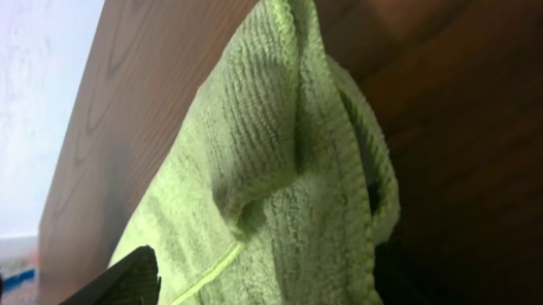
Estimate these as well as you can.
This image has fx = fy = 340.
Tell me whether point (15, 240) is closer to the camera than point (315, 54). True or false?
false
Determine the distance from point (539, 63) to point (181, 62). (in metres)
About 0.182 metres.
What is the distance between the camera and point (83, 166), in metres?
It's about 0.427 metres away.
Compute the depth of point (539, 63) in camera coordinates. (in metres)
0.072 metres, roughly.
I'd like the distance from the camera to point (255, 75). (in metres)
The depth is 0.089 metres.
